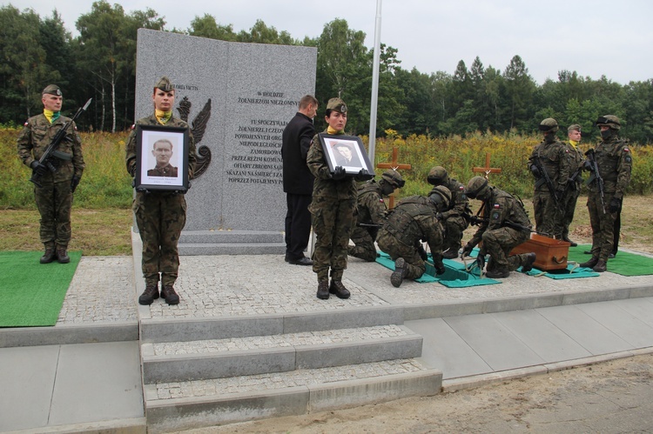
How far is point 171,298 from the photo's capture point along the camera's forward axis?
4898 millimetres

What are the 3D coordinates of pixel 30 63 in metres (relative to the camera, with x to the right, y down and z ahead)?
(-20.49, -10.65, 36.97)

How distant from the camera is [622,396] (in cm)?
473

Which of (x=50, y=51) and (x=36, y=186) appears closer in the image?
(x=36, y=186)

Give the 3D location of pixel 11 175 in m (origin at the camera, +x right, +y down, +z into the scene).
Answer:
(-7.04, -0.93, 11.96)

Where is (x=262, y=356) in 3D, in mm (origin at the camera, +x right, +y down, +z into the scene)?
(-515, 1120, 4301)

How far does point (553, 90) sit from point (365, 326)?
6559 centimetres

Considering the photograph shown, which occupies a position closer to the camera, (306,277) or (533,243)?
(306,277)

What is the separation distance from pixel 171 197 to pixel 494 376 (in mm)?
3379

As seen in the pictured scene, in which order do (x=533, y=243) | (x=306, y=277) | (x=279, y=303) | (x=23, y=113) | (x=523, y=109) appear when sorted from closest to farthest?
(x=279, y=303) < (x=306, y=277) < (x=533, y=243) < (x=23, y=113) < (x=523, y=109)

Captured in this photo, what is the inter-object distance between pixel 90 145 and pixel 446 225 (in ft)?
38.4

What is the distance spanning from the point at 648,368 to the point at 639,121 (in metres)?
52.0

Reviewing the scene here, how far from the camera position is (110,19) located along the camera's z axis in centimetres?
3825

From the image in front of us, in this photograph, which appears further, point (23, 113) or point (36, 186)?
point (23, 113)

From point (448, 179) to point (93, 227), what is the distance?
619 centimetres

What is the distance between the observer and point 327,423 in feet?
13.1

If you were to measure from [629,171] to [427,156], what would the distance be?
381 inches

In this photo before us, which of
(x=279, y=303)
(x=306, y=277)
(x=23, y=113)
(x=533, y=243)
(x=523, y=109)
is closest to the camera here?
(x=279, y=303)

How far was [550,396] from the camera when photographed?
15.4 ft

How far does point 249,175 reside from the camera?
25.6ft

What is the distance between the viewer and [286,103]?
7.77 metres

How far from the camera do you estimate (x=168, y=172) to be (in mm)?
4684

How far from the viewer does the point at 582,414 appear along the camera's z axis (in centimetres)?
436
